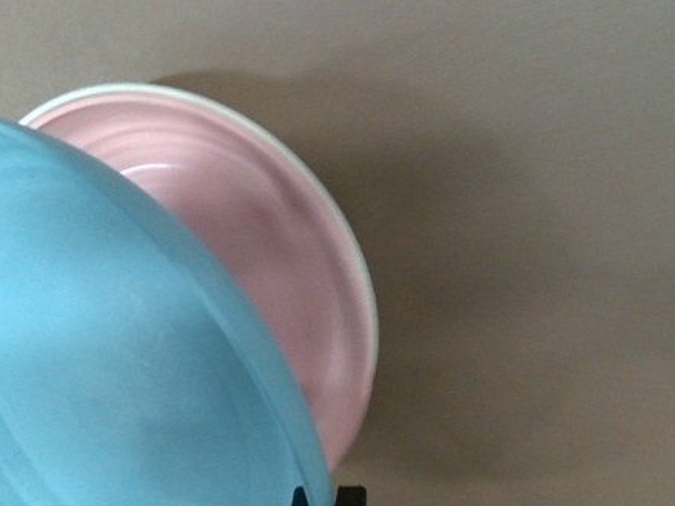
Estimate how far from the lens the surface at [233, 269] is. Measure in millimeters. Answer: Depth: 248 mm.
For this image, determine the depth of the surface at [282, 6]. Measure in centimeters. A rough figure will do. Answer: That's 25 cm.
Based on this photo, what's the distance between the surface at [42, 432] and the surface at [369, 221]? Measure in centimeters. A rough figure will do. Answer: About 15 cm apart.
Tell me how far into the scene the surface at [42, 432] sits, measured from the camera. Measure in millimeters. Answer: The depth is 209 mm.
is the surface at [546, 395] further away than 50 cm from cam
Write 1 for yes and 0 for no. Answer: 0
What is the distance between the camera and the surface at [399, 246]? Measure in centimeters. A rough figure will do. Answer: 26 cm.
